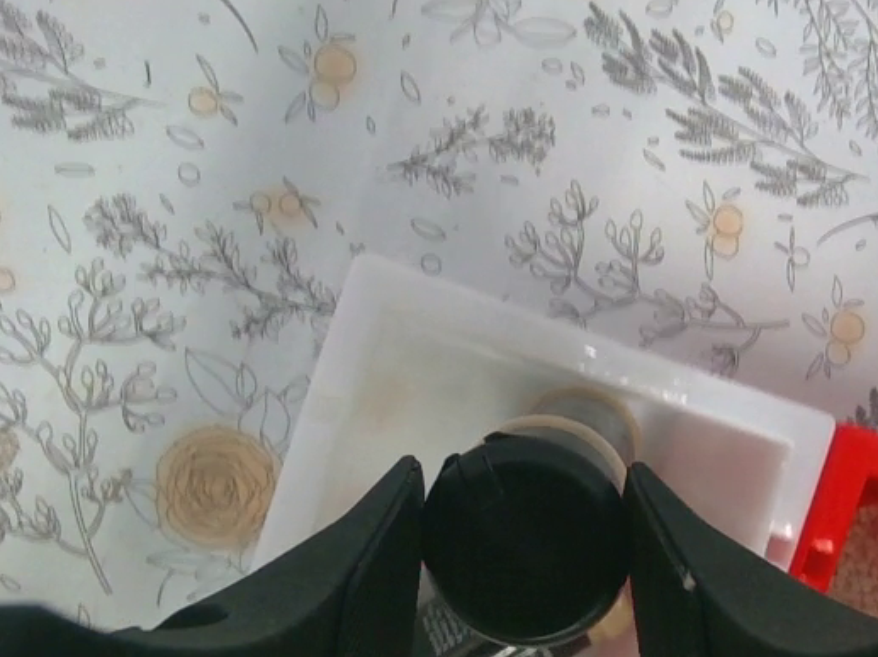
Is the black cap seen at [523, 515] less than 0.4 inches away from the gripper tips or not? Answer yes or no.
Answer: no
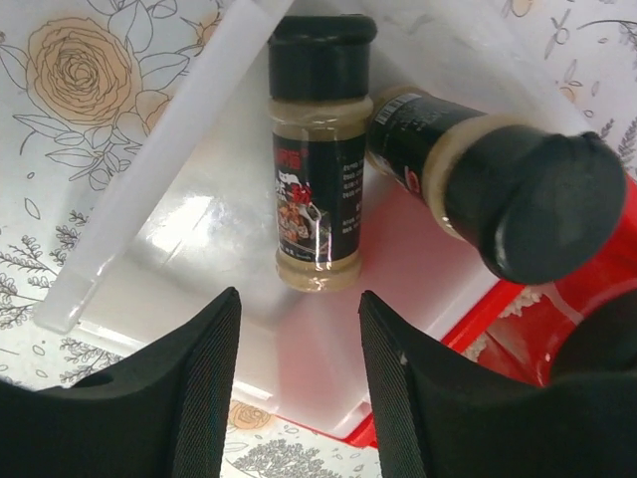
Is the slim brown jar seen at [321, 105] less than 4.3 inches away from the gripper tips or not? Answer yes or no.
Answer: yes
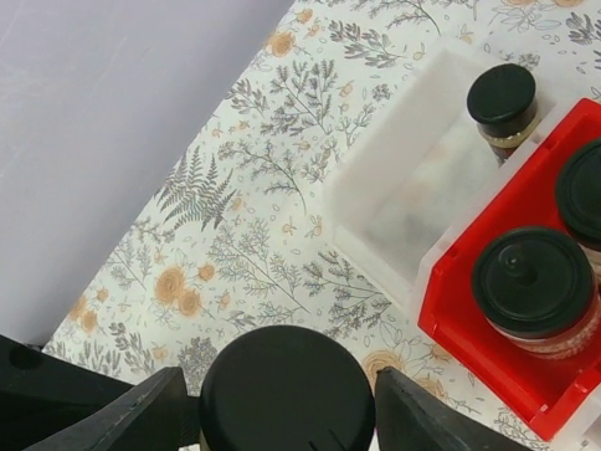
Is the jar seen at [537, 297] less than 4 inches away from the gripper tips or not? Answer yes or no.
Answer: no
